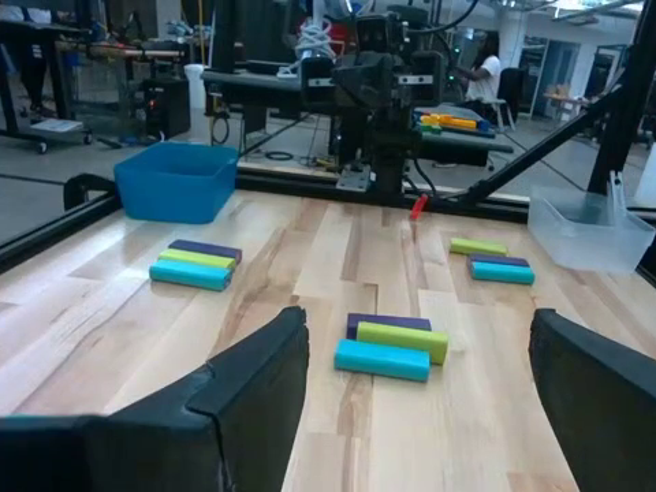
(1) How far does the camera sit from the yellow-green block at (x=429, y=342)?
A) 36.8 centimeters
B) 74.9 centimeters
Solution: A
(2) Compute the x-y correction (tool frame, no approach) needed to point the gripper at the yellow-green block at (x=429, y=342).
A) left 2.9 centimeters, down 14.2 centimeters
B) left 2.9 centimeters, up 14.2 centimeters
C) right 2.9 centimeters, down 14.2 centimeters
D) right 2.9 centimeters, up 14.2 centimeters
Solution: C
